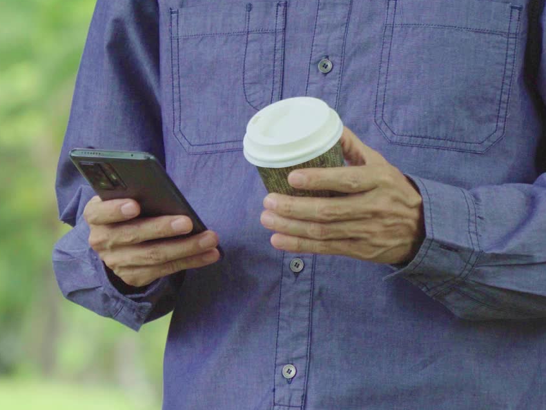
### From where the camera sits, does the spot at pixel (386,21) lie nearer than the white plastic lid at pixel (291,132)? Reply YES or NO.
NO

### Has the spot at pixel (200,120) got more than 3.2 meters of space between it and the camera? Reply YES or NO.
NO

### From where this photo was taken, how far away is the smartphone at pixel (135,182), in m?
It's 1.348 meters away.

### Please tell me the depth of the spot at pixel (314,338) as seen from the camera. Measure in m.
Depth: 1.408 meters.

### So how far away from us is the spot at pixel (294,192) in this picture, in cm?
The camera is 125.8 centimeters from the spot at pixel (294,192).

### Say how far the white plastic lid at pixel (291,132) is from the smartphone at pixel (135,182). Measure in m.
My estimate is 0.177 meters.

